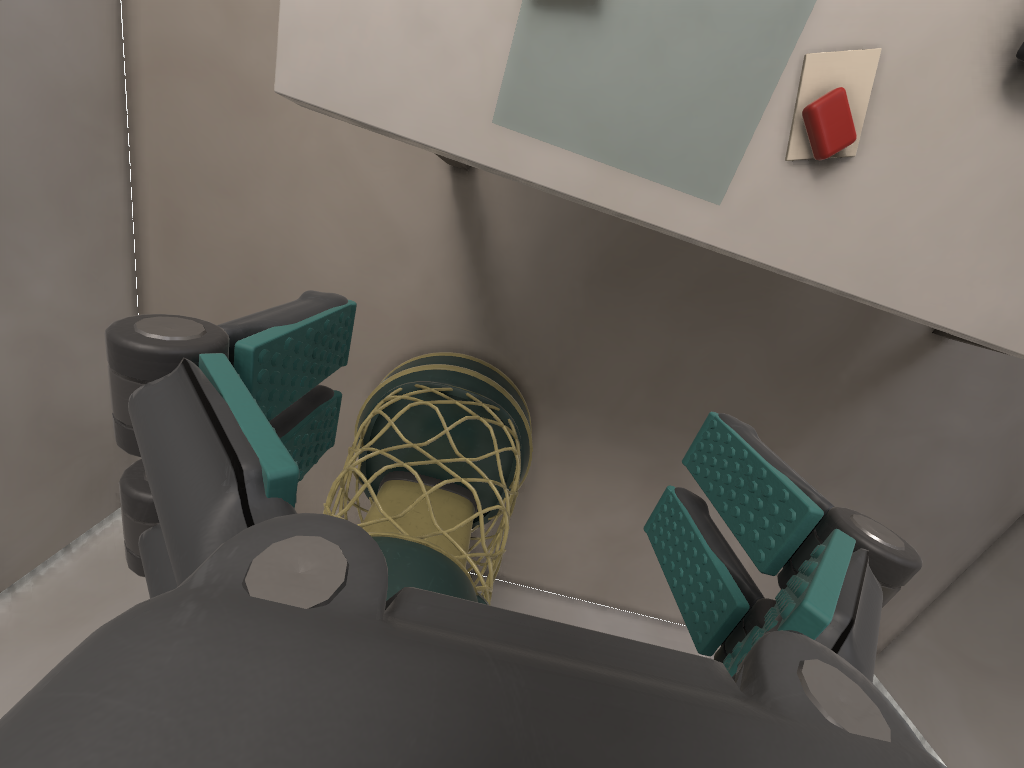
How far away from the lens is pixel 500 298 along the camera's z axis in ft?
3.962

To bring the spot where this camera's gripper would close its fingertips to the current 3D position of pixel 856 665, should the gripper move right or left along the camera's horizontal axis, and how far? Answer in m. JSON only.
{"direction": "right", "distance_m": 0.045}

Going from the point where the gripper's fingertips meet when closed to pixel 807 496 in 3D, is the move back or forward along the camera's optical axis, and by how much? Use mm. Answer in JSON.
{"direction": "back", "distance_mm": 41}

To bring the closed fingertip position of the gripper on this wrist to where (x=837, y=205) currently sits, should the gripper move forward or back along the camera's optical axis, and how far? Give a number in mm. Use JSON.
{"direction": "forward", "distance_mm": 299}

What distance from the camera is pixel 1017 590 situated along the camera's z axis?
56.54 inches

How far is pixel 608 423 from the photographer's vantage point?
136.5 centimetres

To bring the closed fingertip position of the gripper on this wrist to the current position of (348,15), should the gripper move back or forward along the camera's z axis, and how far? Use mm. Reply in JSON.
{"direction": "forward", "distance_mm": 245}

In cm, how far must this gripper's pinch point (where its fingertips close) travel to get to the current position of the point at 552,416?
124.3

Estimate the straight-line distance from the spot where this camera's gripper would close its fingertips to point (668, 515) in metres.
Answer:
0.059

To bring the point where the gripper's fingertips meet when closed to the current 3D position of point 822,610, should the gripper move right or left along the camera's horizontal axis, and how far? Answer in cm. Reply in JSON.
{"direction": "right", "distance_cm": 4.2}

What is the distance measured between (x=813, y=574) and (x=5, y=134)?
1448 mm

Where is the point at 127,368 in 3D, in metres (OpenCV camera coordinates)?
(-0.060, -0.002, 0.061)

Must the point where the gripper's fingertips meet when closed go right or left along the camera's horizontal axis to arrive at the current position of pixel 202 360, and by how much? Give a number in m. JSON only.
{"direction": "left", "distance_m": 0.051}

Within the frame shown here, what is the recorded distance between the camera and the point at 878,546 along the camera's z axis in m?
0.075

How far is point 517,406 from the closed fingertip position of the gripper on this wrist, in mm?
1053

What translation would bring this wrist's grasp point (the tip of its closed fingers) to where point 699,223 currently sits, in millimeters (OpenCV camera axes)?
(208, -193, 309)

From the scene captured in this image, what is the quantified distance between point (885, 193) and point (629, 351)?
0.849m

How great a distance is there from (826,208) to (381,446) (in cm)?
110.2

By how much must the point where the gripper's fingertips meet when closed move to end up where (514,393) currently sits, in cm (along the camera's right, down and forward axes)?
(0.6, 1.6, 111.2)

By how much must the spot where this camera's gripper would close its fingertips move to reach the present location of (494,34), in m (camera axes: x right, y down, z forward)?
(-0.018, -0.350, 0.248)
